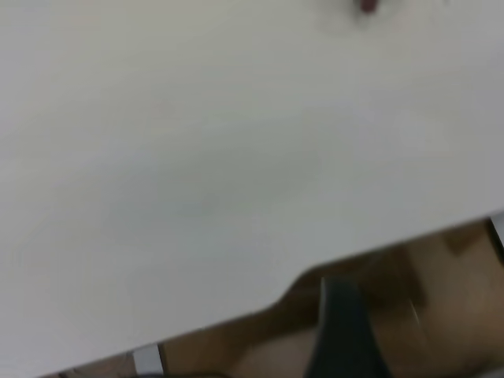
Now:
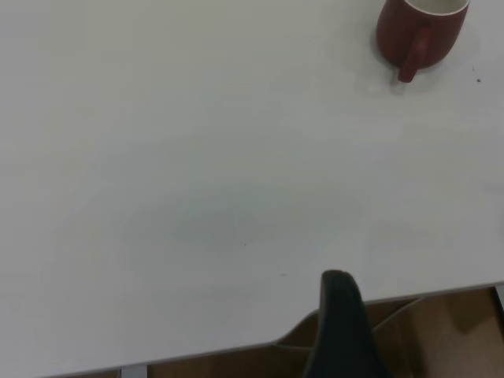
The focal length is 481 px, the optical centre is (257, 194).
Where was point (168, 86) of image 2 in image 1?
[117, 54]
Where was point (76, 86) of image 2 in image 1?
[20, 67]
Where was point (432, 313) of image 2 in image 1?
[425, 240]
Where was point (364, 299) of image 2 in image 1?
[350, 251]
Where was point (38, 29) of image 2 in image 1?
out of view
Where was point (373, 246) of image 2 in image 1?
[354, 196]
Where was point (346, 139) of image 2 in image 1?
[313, 87]
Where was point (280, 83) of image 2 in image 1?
[237, 34]
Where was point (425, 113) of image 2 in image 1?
[393, 46]
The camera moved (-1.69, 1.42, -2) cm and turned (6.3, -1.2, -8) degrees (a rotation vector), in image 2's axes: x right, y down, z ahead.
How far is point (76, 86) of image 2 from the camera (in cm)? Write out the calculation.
In image 1: (20, 67)
Lens distortion: small
Without the rotation = (20, 67) rotated by (-6.3, 1.2, 8) degrees = (54, 93)
Disparity in x = 54 - 76 = -22 px
Pixels from centre = 54 - 257 = -203 px
Depth = (focal length · move right - pixels from centre · move ahead) / disparity = (481 · (-1.69) - (-203) · (-2)) / (-22) = (-812.89 - 406) / (-22) = -1218.89 / (-22) = 55.4 cm
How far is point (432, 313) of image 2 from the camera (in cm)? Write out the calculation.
In image 1: (425, 240)
Lens distortion: small
Without the rotation = (425, 240) rotated by (-6.3, 1.2, 8) degrees = (428, 319)
Disparity in y = 319 - 313 = 6 px, too small to triangulate
Depth ≈ 133.1 cm
